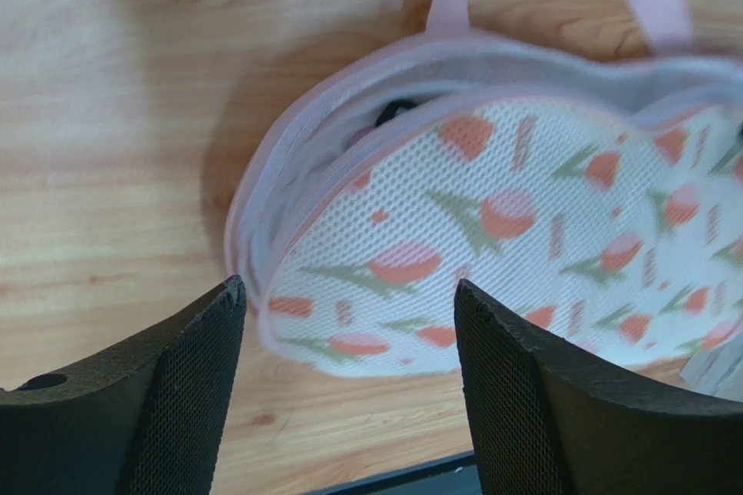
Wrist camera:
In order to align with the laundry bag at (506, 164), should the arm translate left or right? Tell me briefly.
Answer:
Measured against the claw, the laundry bag at (506, 164) lies right.
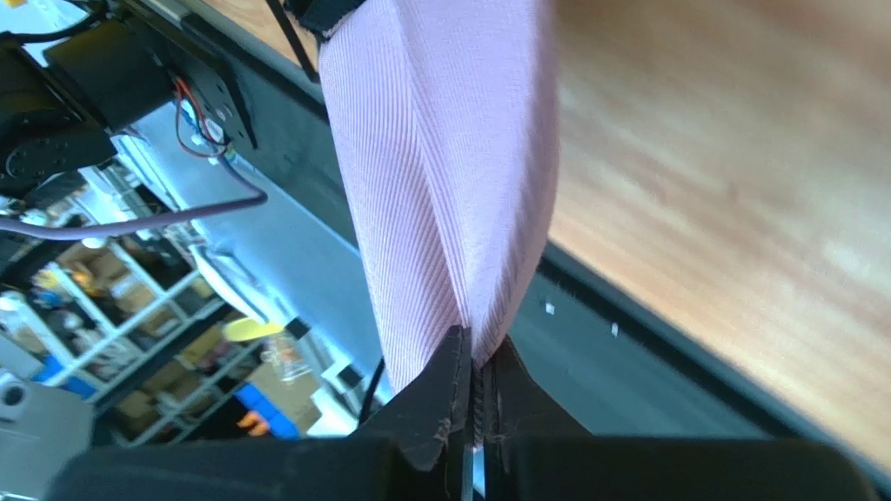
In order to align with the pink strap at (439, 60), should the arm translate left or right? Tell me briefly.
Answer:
Measured against the claw, the pink strap at (439, 60) lies left.
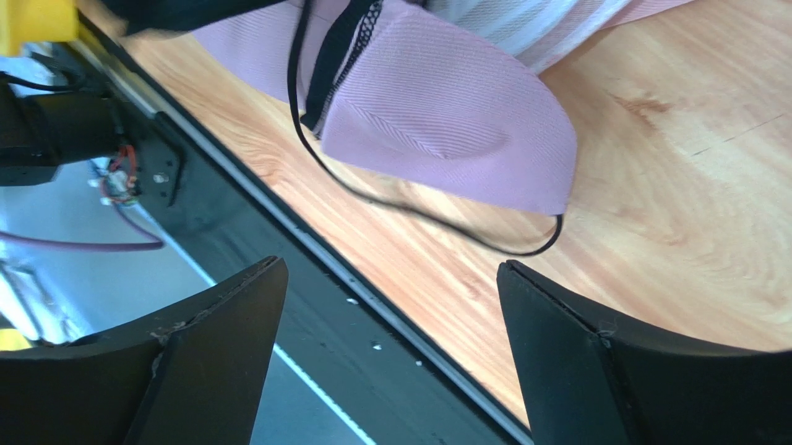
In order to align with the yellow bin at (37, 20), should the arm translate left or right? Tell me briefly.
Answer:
Measured against the claw, the yellow bin at (37, 20) lies left.
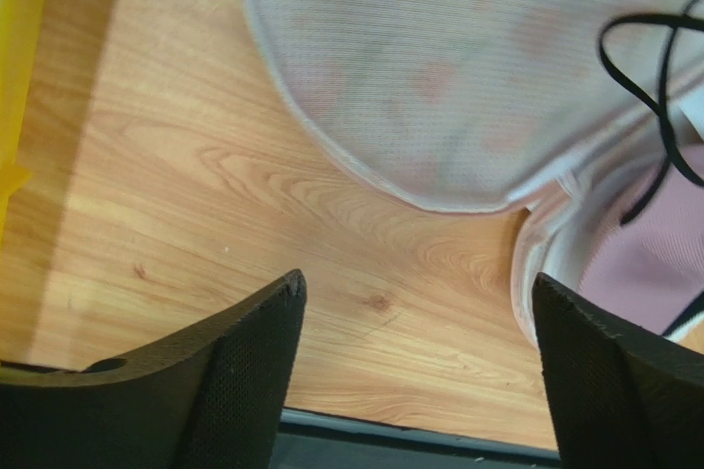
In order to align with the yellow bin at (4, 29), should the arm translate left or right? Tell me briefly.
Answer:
Measured against the claw, the yellow bin at (4, 29) lies left.
